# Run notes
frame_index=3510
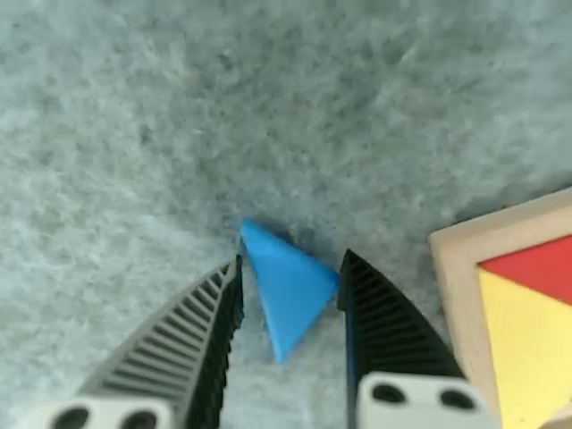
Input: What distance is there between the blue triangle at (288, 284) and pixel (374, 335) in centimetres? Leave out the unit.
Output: 3.2
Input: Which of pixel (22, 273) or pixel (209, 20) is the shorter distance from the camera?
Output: pixel (209, 20)
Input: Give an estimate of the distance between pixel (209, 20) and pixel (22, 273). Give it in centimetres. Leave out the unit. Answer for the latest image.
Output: 9.3
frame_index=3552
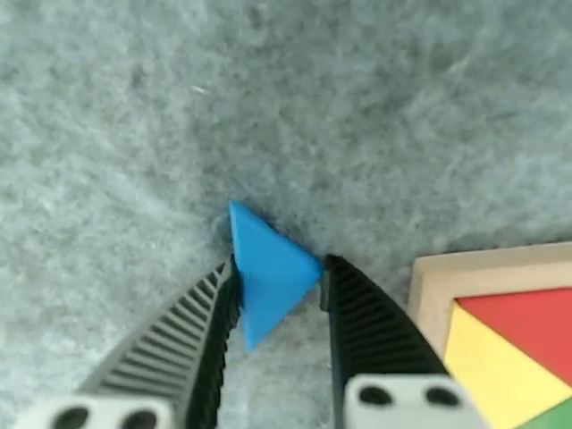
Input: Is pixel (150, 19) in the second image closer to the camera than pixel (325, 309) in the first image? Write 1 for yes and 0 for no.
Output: 1
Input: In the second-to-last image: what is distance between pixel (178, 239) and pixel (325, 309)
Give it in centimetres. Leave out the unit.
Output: 5.2
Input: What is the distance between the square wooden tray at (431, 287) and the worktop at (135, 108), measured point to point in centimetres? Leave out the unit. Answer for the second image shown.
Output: 8.9
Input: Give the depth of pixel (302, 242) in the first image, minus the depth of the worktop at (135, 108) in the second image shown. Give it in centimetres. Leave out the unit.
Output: 3.2
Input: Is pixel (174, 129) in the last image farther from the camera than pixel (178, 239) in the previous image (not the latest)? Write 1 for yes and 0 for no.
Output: 0
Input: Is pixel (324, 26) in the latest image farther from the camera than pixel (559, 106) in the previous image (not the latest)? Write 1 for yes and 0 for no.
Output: 0
